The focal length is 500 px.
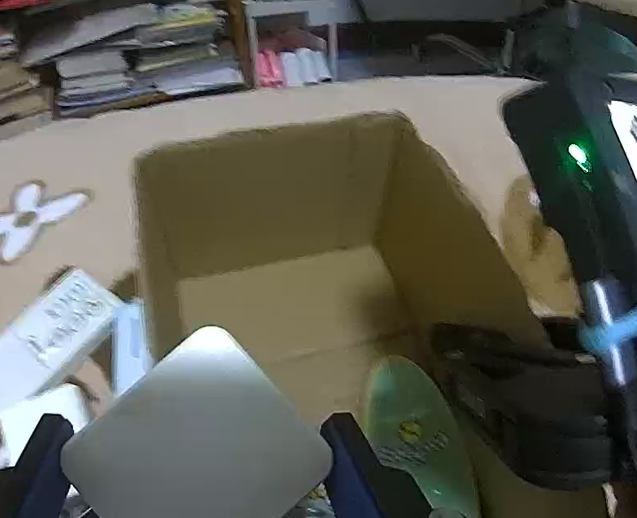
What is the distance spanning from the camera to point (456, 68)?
1256mm

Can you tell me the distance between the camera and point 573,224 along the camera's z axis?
0.376 feet

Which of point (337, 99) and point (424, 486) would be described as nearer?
point (424, 486)

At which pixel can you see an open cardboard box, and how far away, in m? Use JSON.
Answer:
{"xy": [441, 219], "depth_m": 0.247}

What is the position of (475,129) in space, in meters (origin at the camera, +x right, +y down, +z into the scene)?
(0.153, -0.121, 0.450)

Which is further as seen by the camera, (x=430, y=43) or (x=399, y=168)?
(x=430, y=43)

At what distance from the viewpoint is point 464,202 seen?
22.3cm

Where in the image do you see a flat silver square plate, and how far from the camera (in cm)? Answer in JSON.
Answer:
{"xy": [197, 455], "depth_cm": 10.0}

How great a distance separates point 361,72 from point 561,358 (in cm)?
129.5

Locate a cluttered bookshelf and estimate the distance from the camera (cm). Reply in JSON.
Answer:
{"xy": [91, 7], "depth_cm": 92.2}

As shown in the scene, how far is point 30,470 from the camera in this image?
80mm

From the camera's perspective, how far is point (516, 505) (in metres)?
0.202

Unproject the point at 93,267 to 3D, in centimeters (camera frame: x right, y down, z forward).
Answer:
(-15.4, 0.5, 32.2)

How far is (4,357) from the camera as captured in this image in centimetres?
25.7

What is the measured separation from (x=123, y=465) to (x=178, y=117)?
410mm

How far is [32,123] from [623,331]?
1.159 meters

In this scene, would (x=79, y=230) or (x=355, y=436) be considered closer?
(x=355, y=436)

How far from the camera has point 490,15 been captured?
139.0 centimetres

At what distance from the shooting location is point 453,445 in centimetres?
25.0

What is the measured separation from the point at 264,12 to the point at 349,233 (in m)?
0.823
